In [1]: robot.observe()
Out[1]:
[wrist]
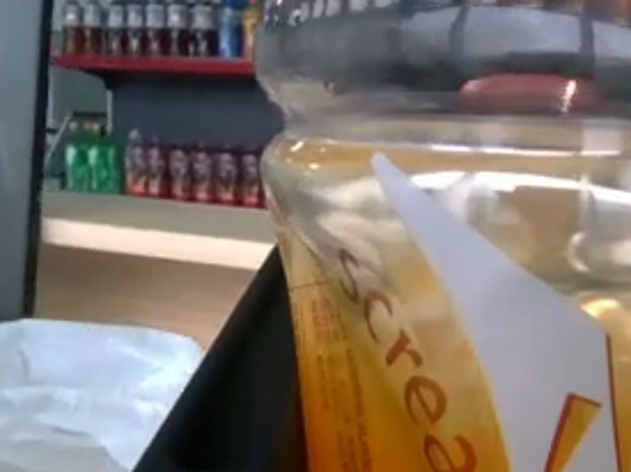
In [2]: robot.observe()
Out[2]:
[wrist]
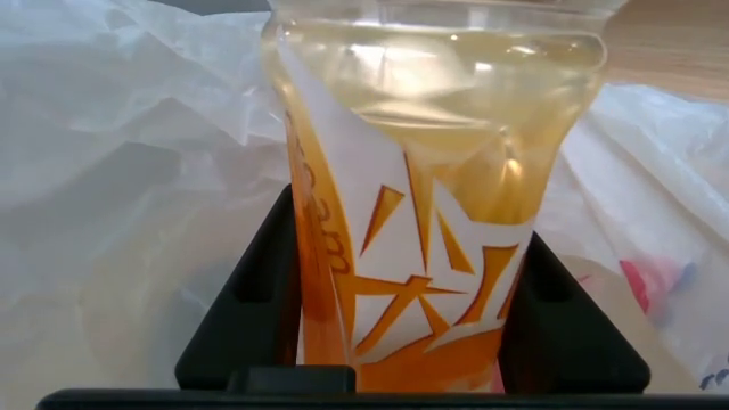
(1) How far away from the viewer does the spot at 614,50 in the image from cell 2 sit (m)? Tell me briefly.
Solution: About 0.29 m.
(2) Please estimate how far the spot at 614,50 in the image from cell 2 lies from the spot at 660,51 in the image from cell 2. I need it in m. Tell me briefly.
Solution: Estimated: 0.03 m.
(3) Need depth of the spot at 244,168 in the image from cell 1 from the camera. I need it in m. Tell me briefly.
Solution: Depth: 2.05 m.
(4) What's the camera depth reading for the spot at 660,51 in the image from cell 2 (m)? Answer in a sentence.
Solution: That's 0.28 m.
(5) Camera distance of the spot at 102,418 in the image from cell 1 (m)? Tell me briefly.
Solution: Around 0.39 m.
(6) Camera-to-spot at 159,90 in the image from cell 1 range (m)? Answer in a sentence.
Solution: The depth is 2.29 m.
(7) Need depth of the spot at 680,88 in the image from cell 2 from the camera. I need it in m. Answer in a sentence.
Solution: The depth is 0.29 m.
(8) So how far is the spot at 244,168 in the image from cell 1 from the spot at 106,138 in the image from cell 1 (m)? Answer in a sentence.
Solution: I get 0.45 m.
